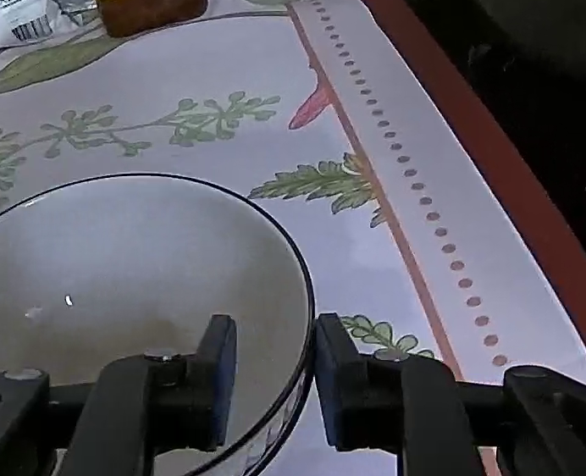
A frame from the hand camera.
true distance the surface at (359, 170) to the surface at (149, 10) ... 194 mm
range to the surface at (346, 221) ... 290 mm
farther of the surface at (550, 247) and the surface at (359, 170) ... the surface at (359, 170)
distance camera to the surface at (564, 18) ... 269 mm
